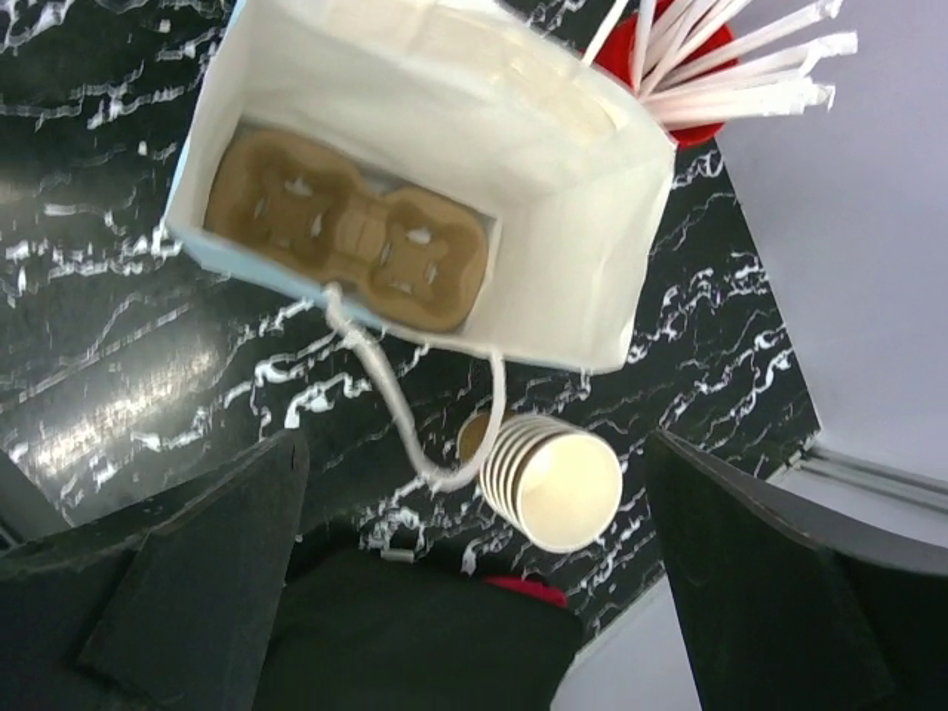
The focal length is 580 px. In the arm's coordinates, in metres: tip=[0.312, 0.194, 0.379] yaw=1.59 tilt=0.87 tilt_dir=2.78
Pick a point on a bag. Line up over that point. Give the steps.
Bag: pixel (442, 97)
Going straight down, the gripper lands at: (302, 354)
Offset right in the image ≈ 0.060 m
Offset up in the image ≈ 0.155 m
Image right, in the arm's axes = (cos(yaw), sin(yaw)) = (cos(1.59), sin(1.59)) = (-0.019, 1.000)
Image up, in the arm's axes = (-sin(yaw), cos(yaw)) = (-1.000, -0.019)
Move = offset right × image right + offset up × image up = 0.060 × (-0.019, 1.000) + 0.155 × (-1.000, -0.019) = (-0.156, 0.057) m
Target = tip + move = (0.312, 0.194) + (-0.156, 0.057) = (0.156, 0.251) m
Length of the move = √((-0.156)² + 0.057²) = 0.166 m
Already lined up (within 0.02 m)? 0.166 ≥ 0.02, so no
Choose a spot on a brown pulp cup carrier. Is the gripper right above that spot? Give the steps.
Brown pulp cup carrier: pixel (291, 200)
Going straight down, the gripper lands at: (302, 354)
Offset right in the image ≈ -0.007 m
Offset up in the image ≈ 0.125 m
Image right, in the arm's axes = (cos(yaw), sin(yaw)) = (cos(1.59), sin(1.59)) = (-0.019, 1.000)
Image up, in the arm's axes = (-sin(yaw), cos(yaw)) = (-1.000, -0.019)
Move = offset right × image right + offset up × image up = -0.007 × (-0.019, 1.000) + 0.125 × (-1.000, -0.019) = (-0.125, -0.009) m
Target = tip + move = (0.312, 0.194) + (-0.125, -0.009) = (0.187, 0.185) m
Length of the move = √((-0.125)² + (-0.009)²) = 0.125 m
Lined up (within 0.02 m)? 0.125 ≥ 0.02, so no
